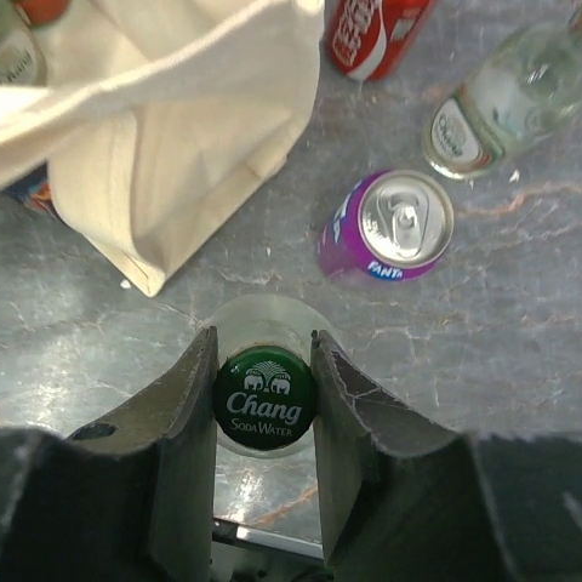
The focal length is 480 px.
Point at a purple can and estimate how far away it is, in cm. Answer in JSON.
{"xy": [388, 233], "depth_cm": 25.9}
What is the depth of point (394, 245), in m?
0.259
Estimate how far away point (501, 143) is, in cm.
29.7
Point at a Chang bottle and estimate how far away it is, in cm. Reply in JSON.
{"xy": [525, 91], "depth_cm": 26.2}
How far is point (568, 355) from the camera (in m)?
0.378
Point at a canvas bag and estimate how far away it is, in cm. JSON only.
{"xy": [194, 109], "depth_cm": 26.2}
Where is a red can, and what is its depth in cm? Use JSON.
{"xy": [372, 33], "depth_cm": 31.6}
